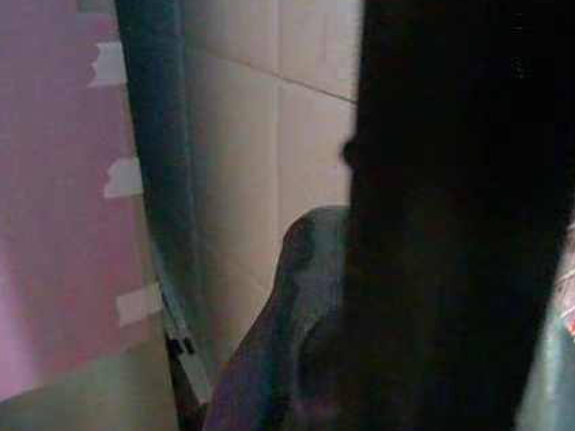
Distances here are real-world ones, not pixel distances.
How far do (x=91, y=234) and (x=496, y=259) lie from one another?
525 mm

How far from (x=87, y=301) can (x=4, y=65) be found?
0.227m

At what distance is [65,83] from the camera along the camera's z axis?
1.561 feet

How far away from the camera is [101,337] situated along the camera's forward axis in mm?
581

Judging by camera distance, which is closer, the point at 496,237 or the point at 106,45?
the point at 496,237

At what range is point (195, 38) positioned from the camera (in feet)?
1.974

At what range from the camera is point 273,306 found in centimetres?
7.9

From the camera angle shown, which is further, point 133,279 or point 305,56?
point 133,279

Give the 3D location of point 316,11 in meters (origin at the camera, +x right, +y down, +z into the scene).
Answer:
(0.023, -0.160, 0.437)

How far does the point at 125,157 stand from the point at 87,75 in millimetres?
81

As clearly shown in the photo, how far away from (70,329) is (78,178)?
0.501 ft

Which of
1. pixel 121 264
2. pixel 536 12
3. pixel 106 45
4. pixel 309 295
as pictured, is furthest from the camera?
pixel 121 264

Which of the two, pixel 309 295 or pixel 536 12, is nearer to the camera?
pixel 536 12

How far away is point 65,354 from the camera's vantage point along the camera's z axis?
56.1cm

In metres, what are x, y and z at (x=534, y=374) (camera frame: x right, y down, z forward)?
(0.026, 0.017, 0.056)

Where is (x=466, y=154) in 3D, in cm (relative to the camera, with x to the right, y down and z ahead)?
(1.6, -0.5, 4.8)

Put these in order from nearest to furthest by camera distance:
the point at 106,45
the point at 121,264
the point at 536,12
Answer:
the point at 536,12 < the point at 106,45 < the point at 121,264

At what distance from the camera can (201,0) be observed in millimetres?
570

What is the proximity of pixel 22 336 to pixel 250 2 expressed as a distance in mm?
369

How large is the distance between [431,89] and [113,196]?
0.518 metres

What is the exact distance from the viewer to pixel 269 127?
1.756 feet

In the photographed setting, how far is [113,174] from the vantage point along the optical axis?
528 millimetres

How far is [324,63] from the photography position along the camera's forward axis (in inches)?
17.52
